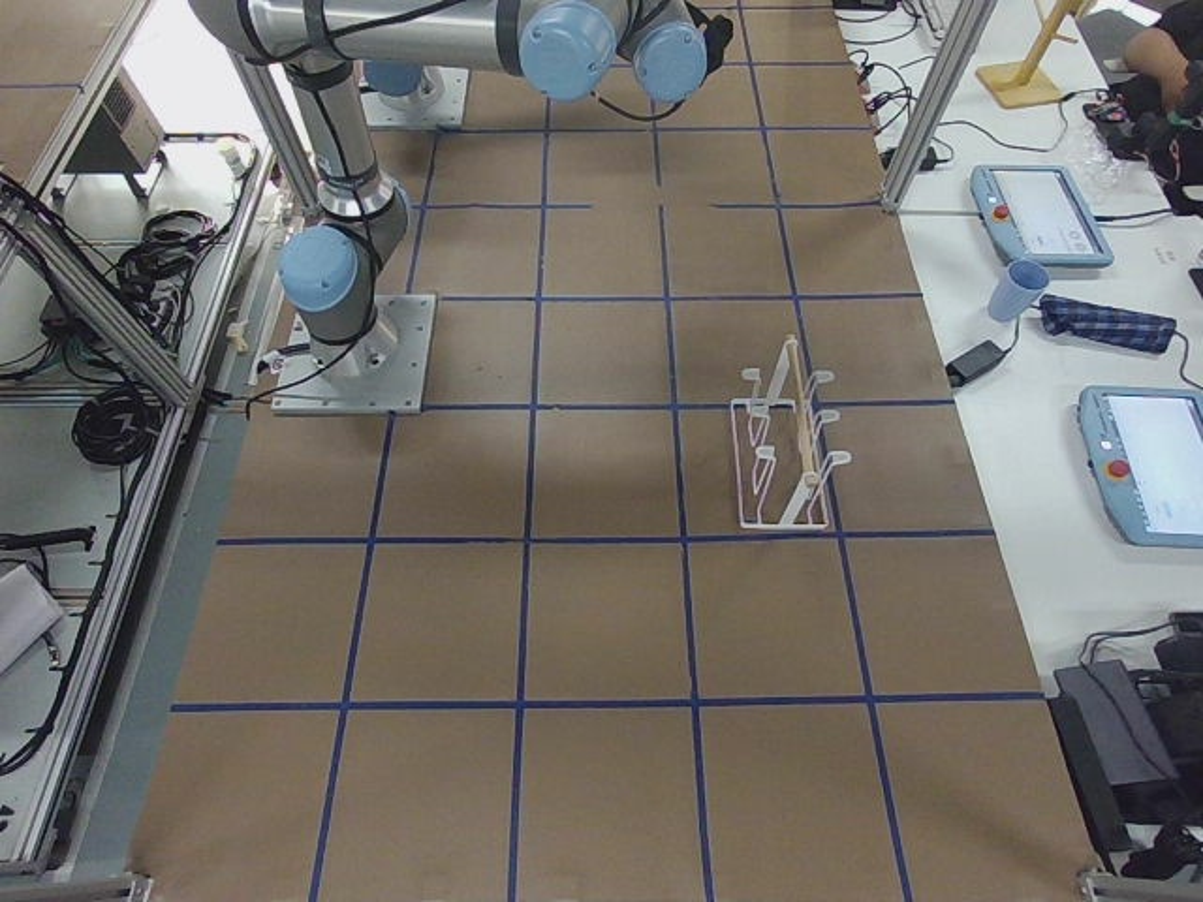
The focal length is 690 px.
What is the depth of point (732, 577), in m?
1.03
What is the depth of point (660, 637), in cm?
98.9
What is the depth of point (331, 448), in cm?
114.6
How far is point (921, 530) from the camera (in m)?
1.06
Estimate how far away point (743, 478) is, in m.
1.11
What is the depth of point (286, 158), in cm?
127.1
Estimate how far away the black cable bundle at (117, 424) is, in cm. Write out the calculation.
Endpoints: (72, 424), (162, 424)
True size: about 24.7 cm
Size in pixels = 162 - 72 = 90 px
Depth = focal length * true size / size in pixels = 690 * 24.7 / 90 = 189.4 cm
